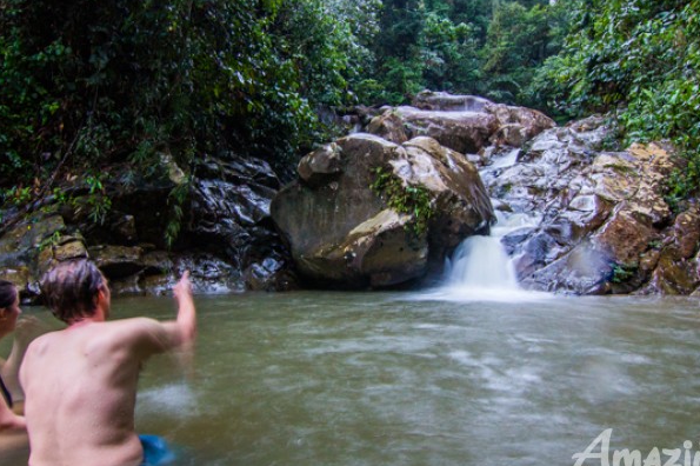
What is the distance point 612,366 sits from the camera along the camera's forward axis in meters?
3.94

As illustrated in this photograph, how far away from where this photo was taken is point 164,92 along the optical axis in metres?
7.89

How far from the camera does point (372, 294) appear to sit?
8.04 metres

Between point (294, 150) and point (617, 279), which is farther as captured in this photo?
point (294, 150)

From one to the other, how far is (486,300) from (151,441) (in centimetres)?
564

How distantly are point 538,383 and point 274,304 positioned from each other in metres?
4.35

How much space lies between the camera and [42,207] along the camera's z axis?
7773 mm

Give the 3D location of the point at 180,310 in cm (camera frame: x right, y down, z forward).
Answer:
(-73, 33, 230)

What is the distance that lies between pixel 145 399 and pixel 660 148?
32.9 feet

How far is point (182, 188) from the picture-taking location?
793 cm

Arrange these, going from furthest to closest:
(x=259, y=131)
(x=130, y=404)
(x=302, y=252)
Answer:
(x=259, y=131)
(x=302, y=252)
(x=130, y=404)

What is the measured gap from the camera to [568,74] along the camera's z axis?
10677mm

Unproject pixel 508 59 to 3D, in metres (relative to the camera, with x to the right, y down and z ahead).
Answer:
(7.20, -7.88, 23.86)

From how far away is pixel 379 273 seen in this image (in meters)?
8.25

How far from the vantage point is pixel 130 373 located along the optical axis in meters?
2.13

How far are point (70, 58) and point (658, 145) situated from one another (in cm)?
1036

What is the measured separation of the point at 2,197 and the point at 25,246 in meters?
1.15

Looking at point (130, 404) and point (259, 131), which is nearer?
point (130, 404)

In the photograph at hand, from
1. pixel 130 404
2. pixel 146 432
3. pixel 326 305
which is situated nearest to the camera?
pixel 130 404

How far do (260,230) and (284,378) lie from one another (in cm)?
597

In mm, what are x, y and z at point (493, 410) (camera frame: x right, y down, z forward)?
(833, 1027, 3120)

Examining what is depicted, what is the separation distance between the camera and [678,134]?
28.2ft

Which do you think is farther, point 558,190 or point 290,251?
point 558,190
